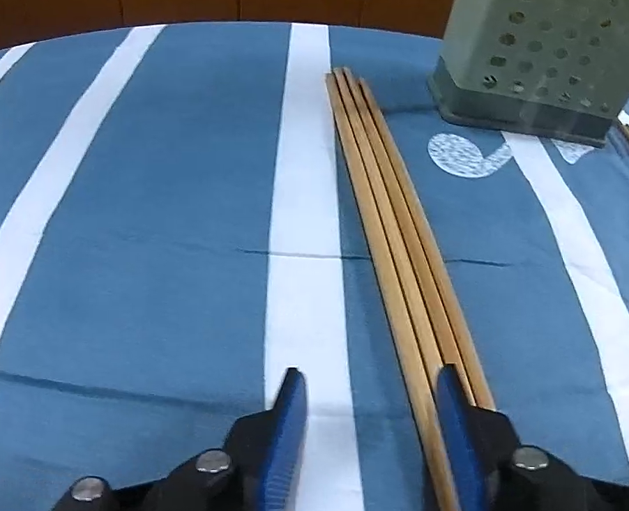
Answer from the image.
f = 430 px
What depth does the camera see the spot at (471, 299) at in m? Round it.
around 0.16 m
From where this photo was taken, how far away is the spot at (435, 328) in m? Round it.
around 0.15 m
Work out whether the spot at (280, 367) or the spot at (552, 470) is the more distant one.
the spot at (280, 367)
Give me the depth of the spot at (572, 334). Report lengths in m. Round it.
around 0.15 m
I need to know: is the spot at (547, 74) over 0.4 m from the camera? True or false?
false
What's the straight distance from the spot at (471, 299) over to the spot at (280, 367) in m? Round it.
around 0.08 m
